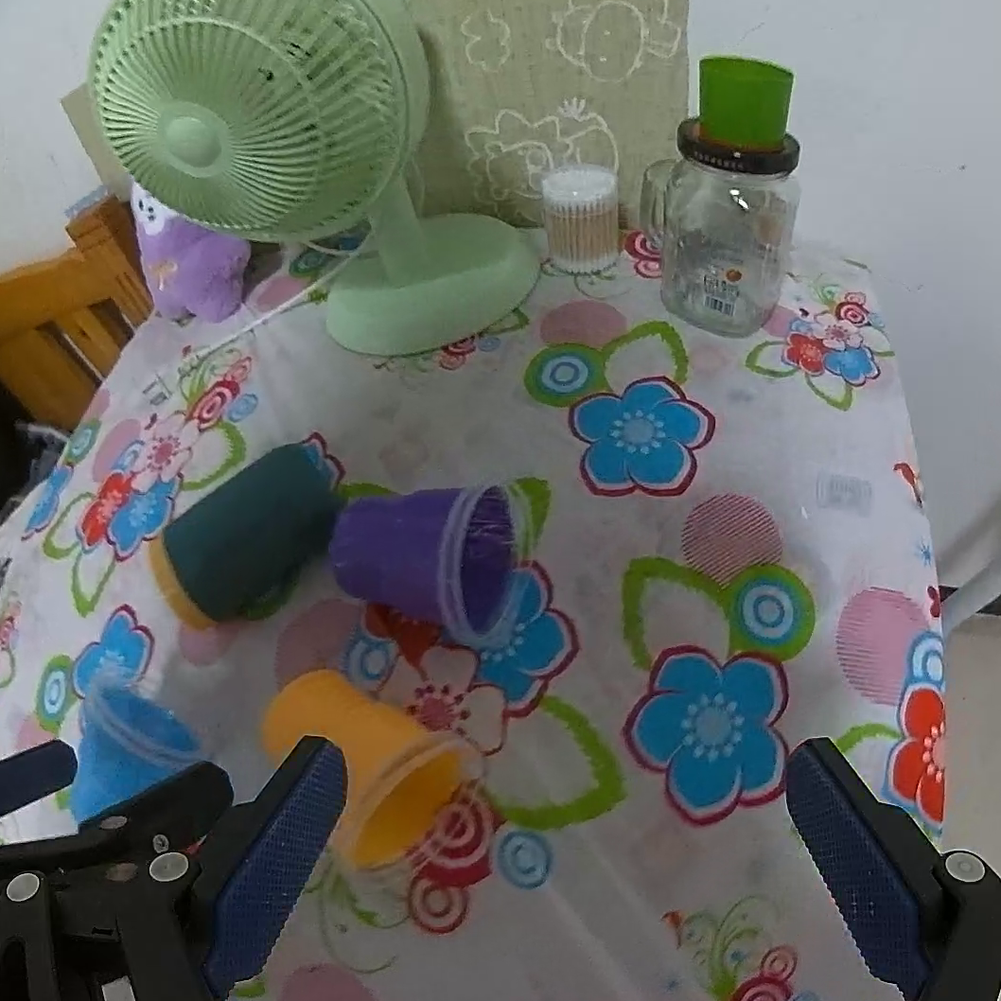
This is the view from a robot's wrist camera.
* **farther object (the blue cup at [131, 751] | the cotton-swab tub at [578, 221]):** The cotton-swab tub.
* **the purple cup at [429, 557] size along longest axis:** 9.3 centimetres.
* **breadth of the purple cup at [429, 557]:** 6.0 centimetres.
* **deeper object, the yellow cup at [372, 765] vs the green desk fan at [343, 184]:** The green desk fan.
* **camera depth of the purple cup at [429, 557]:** 23.9 centimetres.
